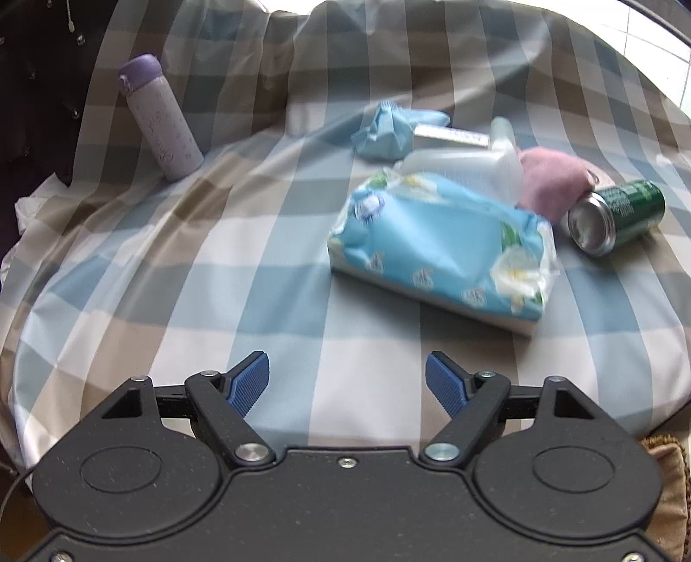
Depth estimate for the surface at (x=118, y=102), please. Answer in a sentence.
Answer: The camera sees the surface at (x=118, y=102) at a depth of 34.3 cm.
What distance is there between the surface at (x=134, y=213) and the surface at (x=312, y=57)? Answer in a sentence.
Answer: The segment joining the surface at (x=134, y=213) and the surface at (x=312, y=57) has a length of 33.5 cm.
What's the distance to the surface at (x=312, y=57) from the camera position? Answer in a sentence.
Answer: Along the camera's viewing axis, the surface at (x=312, y=57) is 39.7 cm out.
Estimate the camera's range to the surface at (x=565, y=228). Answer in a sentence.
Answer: The depth of the surface at (x=565, y=228) is 24.4 cm.
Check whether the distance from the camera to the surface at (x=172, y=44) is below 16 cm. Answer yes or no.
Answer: no
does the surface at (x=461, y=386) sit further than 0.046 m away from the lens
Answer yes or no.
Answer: yes
